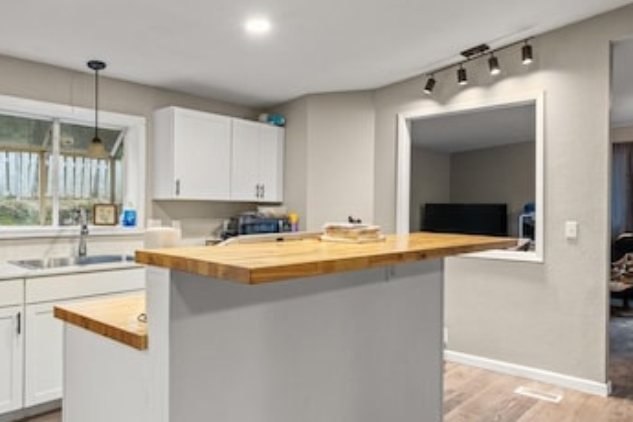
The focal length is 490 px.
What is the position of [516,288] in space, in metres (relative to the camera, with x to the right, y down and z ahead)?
(1.52, 0.59, 3.82)

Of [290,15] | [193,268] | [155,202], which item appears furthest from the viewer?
[155,202]

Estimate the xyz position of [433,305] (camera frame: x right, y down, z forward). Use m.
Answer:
(0.55, 0.44, 2.33)

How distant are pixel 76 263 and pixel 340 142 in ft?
8.56

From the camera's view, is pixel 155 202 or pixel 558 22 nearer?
pixel 558 22

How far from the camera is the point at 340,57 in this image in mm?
3868

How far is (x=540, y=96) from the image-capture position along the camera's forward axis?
370 centimetres

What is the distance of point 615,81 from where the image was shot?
4491mm

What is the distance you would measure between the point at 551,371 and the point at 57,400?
3364mm

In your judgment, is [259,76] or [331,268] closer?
[331,268]

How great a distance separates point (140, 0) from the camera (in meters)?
2.75

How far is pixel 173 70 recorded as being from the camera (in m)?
3.99

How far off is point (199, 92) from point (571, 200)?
3312mm

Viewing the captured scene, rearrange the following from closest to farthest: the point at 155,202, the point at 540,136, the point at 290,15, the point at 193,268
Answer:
1. the point at 193,268
2. the point at 290,15
3. the point at 540,136
4. the point at 155,202

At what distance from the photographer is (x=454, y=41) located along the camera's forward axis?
361 cm

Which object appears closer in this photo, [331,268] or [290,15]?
[331,268]

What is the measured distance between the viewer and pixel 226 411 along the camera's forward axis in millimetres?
1421

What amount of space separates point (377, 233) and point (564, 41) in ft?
8.70

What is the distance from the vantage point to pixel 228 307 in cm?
141

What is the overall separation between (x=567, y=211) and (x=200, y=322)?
3.07 meters

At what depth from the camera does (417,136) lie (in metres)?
5.92

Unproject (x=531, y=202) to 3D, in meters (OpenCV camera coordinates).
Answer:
(2.51, -0.10, 5.86)

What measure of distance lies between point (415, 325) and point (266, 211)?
3.10 meters
